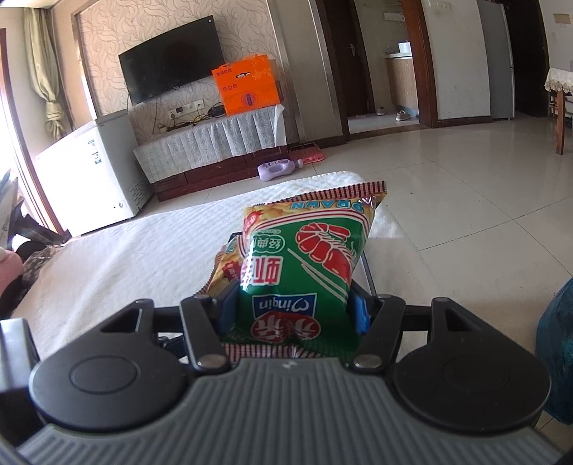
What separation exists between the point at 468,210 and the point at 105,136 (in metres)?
2.42

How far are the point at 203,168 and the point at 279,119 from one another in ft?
2.32

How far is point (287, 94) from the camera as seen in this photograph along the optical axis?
2069 millimetres

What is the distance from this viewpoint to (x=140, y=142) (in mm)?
2190

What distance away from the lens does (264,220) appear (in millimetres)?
140

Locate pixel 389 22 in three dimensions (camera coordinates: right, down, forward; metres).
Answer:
(1.309, -2.613, 2.642)

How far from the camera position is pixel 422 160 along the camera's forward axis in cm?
167.3

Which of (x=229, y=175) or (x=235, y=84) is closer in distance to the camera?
(x=235, y=84)

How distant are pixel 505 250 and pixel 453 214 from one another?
13.34 inches

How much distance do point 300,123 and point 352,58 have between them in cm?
171.2

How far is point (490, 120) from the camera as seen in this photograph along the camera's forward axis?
2.19 m

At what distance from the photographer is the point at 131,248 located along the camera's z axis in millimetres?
492

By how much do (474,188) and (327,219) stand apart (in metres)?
1.49

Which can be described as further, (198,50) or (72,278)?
(198,50)

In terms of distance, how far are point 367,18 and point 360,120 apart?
59.03 inches

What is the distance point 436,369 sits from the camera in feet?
0.16

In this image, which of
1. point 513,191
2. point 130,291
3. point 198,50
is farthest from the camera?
point 198,50

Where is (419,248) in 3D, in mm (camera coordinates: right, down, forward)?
(511, 125, 968)

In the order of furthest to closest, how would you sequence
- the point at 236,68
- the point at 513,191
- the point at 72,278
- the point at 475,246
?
1. the point at 236,68
2. the point at 513,191
3. the point at 475,246
4. the point at 72,278

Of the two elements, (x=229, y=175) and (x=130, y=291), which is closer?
(x=130, y=291)

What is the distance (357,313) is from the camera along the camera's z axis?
104 mm

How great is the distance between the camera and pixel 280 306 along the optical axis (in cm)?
11.3

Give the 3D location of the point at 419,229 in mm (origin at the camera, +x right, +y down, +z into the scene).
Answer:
(561, 52, 1069)
